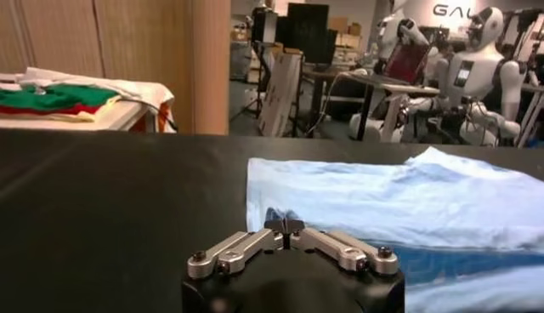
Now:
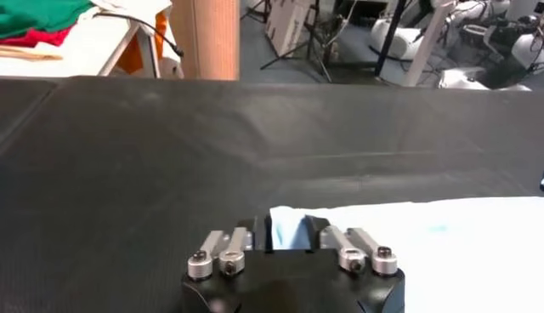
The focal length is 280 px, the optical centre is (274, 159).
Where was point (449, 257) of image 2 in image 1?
[318, 211]
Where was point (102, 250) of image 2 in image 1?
[109, 200]
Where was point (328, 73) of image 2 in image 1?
hidden
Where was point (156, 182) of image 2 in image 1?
[146, 176]
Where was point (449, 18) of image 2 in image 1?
[404, 110]
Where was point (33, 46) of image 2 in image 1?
[76, 113]
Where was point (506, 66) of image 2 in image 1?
hidden
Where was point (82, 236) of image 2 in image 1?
[98, 195]
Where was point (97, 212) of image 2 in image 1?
[108, 187]
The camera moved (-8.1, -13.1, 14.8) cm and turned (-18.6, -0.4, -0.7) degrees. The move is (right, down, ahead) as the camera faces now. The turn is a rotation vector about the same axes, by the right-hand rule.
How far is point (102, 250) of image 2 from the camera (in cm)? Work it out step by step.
Match in image 1: (109, 200)
Lens distortion: small
Without the rotation = (109, 200) rotated by (18.6, 0.4, 0.7) degrees = (111, 106)
Disparity in y = 106 - 250 = -144 px
Pixels from centre = 106 - 159 = -53 px
Depth = (focal length * move down - pixels from centre * move ahead) / disparity = (280 * (-13.1) - (-53) * 14.8) / (-144) = (-3668 - (-784.4)) / (-144) = -2883.6 / (-144) = 20.0 cm
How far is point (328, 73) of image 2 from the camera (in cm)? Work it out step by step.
Match in image 1: hidden, so can't triangulate
Estimated depth: about 229.8 cm
